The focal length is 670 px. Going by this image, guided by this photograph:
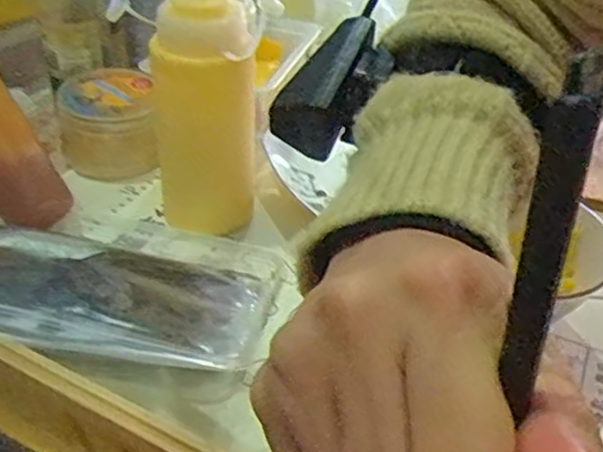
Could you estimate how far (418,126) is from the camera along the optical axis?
252mm

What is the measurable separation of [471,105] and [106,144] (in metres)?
0.344

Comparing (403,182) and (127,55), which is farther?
(127,55)

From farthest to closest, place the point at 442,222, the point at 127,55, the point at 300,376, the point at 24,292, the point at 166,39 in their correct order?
the point at 127,55, the point at 166,39, the point at 24,292, the point at 442,222, the point at 300,376

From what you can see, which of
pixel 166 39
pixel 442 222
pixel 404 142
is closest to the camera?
pixel 442 222

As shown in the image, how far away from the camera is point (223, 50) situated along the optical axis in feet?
1.337

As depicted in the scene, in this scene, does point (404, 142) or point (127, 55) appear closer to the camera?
point (404, 142)

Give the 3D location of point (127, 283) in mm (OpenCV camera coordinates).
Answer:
(-97, 32, 371)

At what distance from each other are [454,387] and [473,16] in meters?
0.202

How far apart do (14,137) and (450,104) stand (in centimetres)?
32.9

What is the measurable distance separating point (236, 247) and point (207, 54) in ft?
0.452

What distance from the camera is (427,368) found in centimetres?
13.2

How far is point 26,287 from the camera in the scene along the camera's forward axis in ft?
1.143

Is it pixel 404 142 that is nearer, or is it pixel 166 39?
pixel 404 142

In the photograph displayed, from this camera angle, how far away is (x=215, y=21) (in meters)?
0.404

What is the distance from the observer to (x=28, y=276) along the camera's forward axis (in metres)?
0.357

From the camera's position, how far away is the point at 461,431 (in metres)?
0.124

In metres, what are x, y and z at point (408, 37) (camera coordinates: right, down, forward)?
(0.048, -0.085, 0.303)

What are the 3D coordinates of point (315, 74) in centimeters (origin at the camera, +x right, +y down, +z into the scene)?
(0.6, -7.1, 31.0)

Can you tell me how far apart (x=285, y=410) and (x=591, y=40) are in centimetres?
22.1

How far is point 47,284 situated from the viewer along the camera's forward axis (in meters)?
0.352

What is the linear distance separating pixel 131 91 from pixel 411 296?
44.8 centimetres

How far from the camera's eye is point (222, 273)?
0.430 metres
